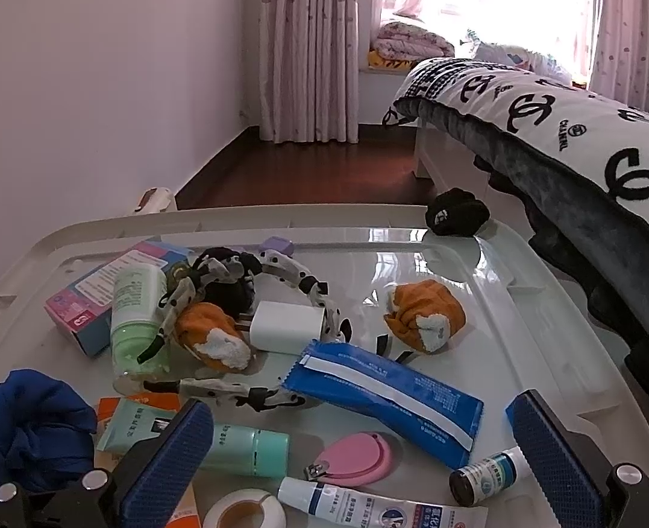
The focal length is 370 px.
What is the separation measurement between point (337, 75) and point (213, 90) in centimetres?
71.6

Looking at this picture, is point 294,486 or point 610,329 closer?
point 294,486

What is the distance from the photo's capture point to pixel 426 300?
0.272 m

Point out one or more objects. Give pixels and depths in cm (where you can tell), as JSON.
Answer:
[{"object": "small brown vial", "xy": [480, 476], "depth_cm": 16.7}, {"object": "white charger", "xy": [287, 328], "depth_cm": 26.8}, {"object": "crumpled blue cloth", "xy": [31, 437]}, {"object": "white plastic bin lid", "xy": [528, 337], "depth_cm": 28.2}, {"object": "blue wipes packet", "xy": [390, 397], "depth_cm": 21.2}, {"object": "white ointment tube", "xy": [396, 515], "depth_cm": 16.4}]

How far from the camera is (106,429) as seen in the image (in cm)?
19.0

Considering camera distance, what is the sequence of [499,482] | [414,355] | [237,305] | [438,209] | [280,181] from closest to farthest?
[499,482] < [414,355] < [237,305] < [438,209] < [280,181]

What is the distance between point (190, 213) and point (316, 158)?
5.066 ft

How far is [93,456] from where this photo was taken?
179mm

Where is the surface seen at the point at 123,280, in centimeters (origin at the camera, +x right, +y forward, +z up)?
(-16.0, 26.3, -0.9)

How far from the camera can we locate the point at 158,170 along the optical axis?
1171 millimetres

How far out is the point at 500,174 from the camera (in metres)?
0.596

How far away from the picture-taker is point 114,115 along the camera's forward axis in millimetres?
861

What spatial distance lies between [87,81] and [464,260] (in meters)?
0.944

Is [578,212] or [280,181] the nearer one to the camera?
[578,212]

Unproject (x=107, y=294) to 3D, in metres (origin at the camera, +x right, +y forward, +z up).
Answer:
(-0.201, 0.299, -0.023)

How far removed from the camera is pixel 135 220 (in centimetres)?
47.9

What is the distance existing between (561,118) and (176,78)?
1283 millimetres

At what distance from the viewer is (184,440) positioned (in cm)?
8.5
